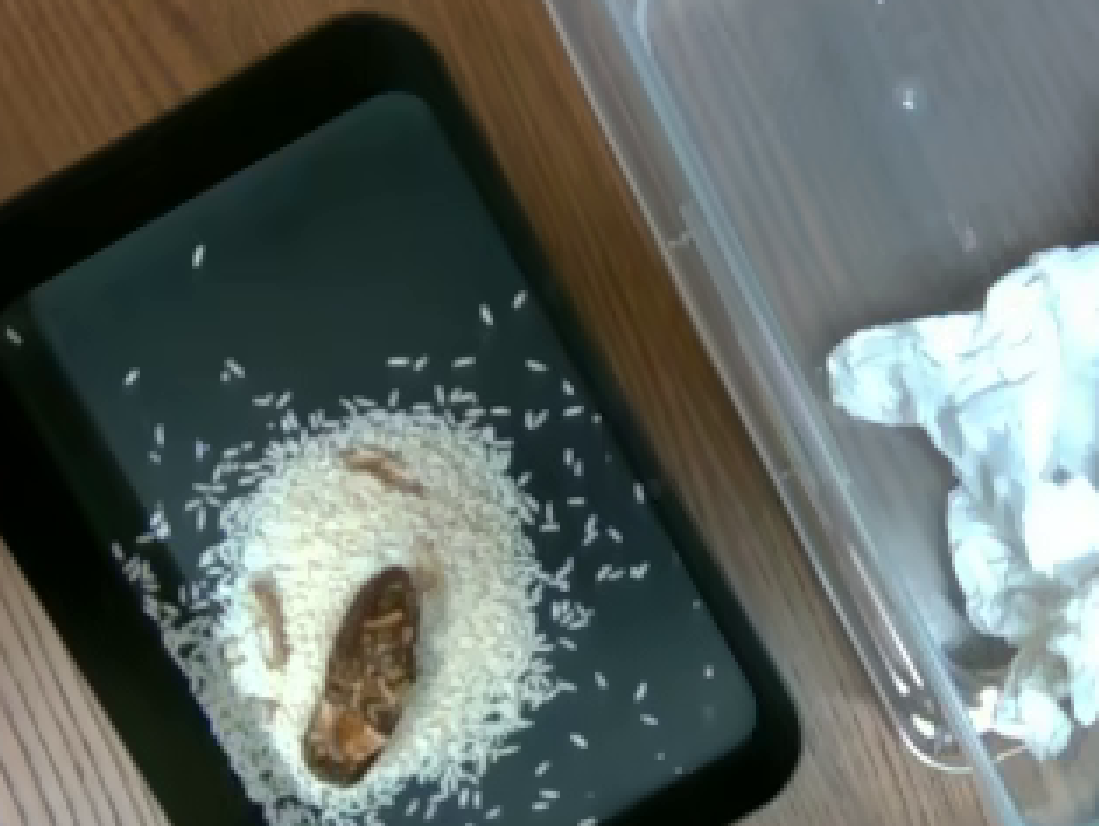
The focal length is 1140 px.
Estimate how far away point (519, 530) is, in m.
0.380
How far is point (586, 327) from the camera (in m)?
0.376
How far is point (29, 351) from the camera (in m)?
0.369
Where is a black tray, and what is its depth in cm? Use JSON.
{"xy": [313, 176], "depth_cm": 36.8}
